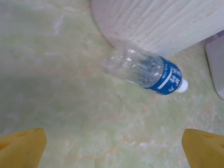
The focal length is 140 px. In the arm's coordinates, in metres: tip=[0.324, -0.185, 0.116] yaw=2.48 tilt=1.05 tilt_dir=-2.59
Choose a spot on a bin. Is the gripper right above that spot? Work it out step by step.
Bin: pixel (157, 21)
Where the gripper would land: (72, 136)
Gap right in the picture ≈ 0.069 m
Gap up in the picture ≈ 0.146 m
Picture right, in the arm's axes = (cos(yaw), sin(yaw)) = (cos(2.48), sin(2.48)) = (-0.789, 0.614)
Picture up, in the arm's axes = (-sin(yaw), cos(yaw)) = (-0.614, -0.789)
Move = gap right * picture right + gap up * picture up = 0.069 * (-0.789, 0.614) + 0.146 * (-0.614, -0.789) = (-0.144, -0.073) m
New position = tip + move = (0.324, -0.185) + (-0.144, -0.073) = (0.180, -0.258) m
Distance to move = sqrt((-0.144)^2 + (-0.073)^2) = 0.161 m
Lined up (within 0.02 m)? 0.161 >= 0.02, so no
